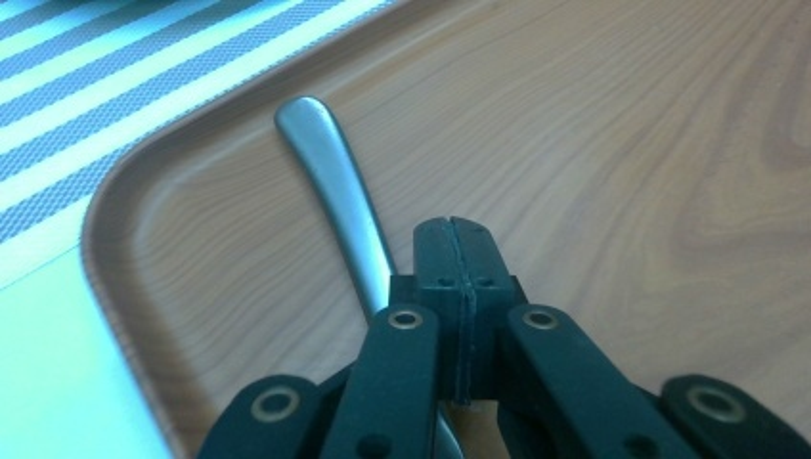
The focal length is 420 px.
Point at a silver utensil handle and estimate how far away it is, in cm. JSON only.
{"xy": [329, 180], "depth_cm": 12.2}
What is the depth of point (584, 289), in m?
0.110
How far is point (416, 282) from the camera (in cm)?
8.0
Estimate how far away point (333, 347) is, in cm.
10.4
